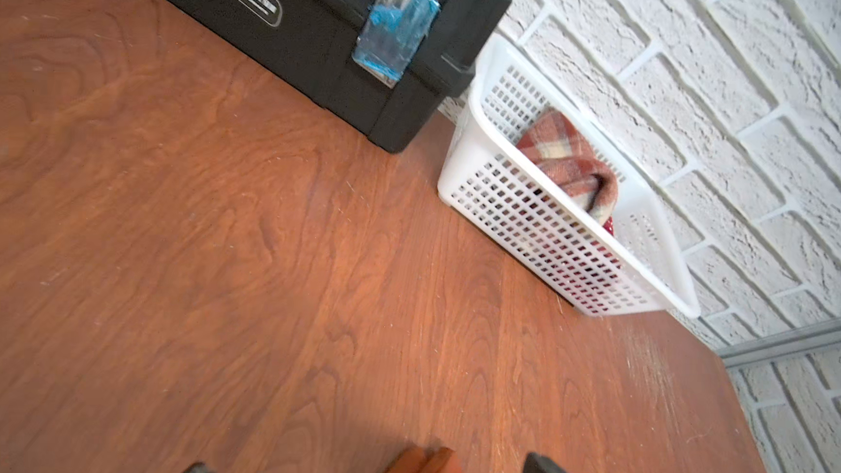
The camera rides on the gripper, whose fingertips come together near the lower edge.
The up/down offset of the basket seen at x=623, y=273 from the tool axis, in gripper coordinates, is 0.063 metres down.
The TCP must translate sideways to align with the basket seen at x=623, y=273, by 0.274 metres to the right.
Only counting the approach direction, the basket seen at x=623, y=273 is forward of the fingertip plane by 0.259 metres.
